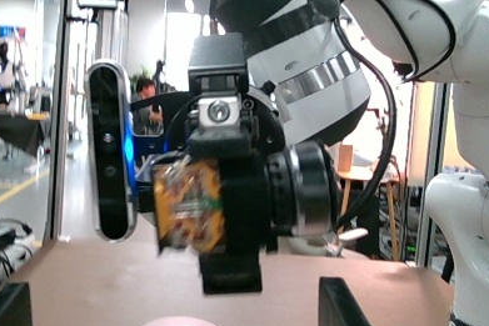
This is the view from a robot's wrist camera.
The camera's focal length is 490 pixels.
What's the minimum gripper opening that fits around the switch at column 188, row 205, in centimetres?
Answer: 3.2 cm.
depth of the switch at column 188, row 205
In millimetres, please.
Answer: 234 mm.
